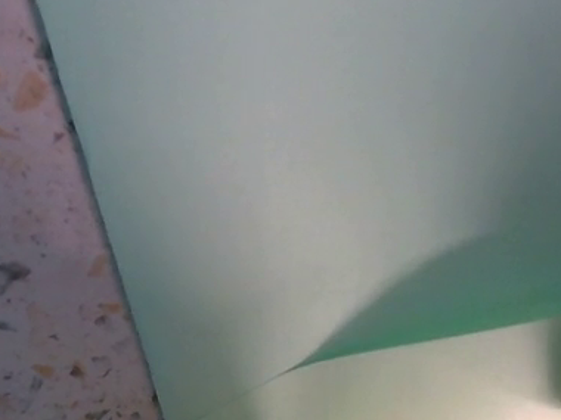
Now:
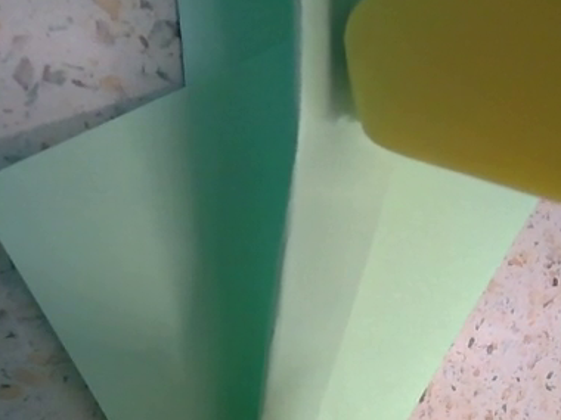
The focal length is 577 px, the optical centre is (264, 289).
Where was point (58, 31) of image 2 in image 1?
out of view
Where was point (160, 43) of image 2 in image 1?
out of view
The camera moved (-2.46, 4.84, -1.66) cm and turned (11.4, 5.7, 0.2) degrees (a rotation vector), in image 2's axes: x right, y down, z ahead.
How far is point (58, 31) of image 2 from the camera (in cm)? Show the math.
In image 1: out of view, so can't triangulate
Depth ≈ 7.3 cm
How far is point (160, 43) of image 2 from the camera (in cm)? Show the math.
In image 1: out of view, so can't triangulate
Depth ≈ 8.0 cm
